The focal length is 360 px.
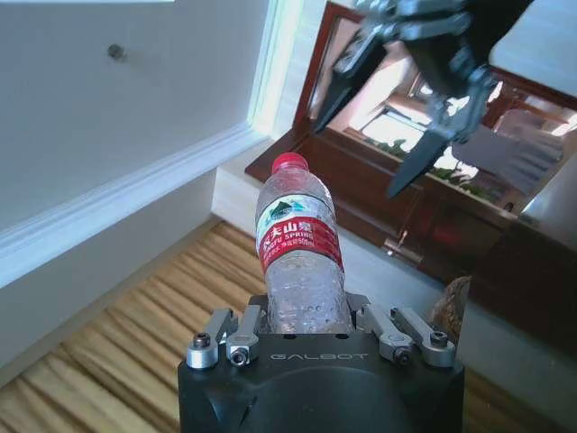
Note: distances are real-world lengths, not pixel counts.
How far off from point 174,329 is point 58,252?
0.818m

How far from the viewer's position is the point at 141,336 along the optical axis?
189.5 cm

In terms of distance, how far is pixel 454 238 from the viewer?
6.068 ft

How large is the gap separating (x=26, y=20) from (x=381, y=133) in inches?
62.58

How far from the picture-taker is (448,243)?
1.864 m

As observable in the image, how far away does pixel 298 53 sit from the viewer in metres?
1.970

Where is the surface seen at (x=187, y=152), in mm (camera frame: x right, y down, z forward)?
(-569, -381, 1954)

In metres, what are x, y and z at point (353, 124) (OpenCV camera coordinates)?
(0.357, -0.546, 1.998)

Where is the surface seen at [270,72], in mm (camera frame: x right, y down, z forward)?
(-115, -875, 2087)

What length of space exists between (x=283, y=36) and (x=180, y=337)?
175.5 centimetres

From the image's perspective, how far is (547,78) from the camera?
4.775ft

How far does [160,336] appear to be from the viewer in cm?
191.9

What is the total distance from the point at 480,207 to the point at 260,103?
4.612 ft

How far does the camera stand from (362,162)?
6.471 ft

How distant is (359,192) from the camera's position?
1971 mm

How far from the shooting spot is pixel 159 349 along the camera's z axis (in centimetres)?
185.8

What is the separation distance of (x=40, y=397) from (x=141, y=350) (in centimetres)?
44.9
